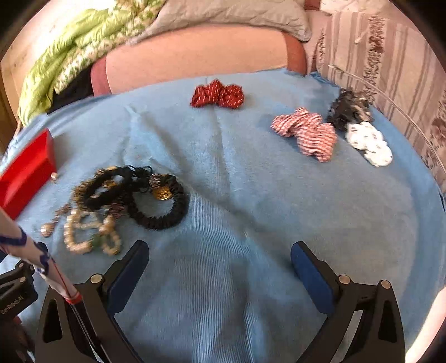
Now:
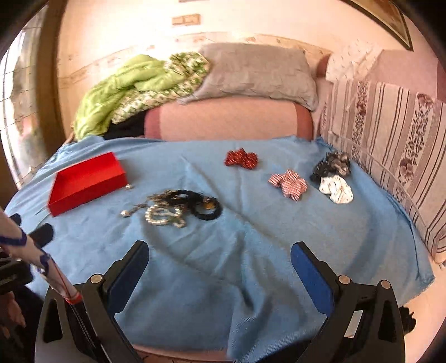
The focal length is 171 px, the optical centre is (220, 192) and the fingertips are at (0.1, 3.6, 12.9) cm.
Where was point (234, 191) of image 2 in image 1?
[211, 150]
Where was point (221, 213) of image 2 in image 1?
[187, 210]
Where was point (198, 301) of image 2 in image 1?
out of view
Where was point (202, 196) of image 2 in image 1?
[147, 175]
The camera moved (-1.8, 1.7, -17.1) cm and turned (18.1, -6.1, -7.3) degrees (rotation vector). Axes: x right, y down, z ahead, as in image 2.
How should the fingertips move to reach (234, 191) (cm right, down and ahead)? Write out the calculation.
In image 1: (211, 150)
Lens distortion: small
Corrected for the turn = (211, 150) rotated by (-18.1, 6.1, 7.3) degrees = (231, 205)
Shift in y = 205 − 191 = 14 px
Pixels from centre = 205 − 192 = 13 px
Depth = (focal length × move down − pixels from centre × move ahead) ÷ shift = (171 × 1.7 − 13 × (-17.1)) ÷ 14 = (290.7 − (-222.3)) ÷ 14 = 513 ÷ 14 = 36.6 cm
Right of the camera = (x − centre x) × depth ÷ focal length = (234 − 220) × 36.6 ÷ 171 = 3.0 cm
Down from the camera = (y − centre y) × depth ÷ focal length = (191 − 192) × 36.6 ÷ 171 = -0.2 cm
Offset = (right, down, depth) − fingertips = (3.0, -0.2, 36.6) − (0.1, 3.6, 12.9) = (2.9, -3.8, 23.7) cm
Would the fingertips close on that exact spot? no
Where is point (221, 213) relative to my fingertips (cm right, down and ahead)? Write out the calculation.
In image 1: (187, 210)
Lens distortion: small
Corrected for the turn = (187, 210) rotated by (-18.1, 6.1, 7.3) degrees = (198, 264)
Shift in y = 264 − 213 = 51 px
Pixels from centre = 264 − 192 = 72 px
Depth = (focal length × move down − pixels from centre × move ahead) ÷ shift = (171 × 1.7 − 72 × (-17.1)) ÷ 51 = (290.7 − (-1231.2)) ÷ 51 = 1521.9 ÷ 51 = 29.8 cm
Right of the camera = (x − centre x) × depth ÷ focal length = (221 − 220) × 29.8 ÷ 171 = 0.2 cm
Down from the camera = (y − centre y) × depth ÷ focal length = (213 − 192) × 29.8 ÷ 171 = 3.7 cm
Offset = (right, down, depth) − fingertips = (0.2, 3.7, 29.8) − (0.1, 3.6, 12.9) = (0.1, 0.1, 16.9) cm
Would the fingertips close on that exact spot? no
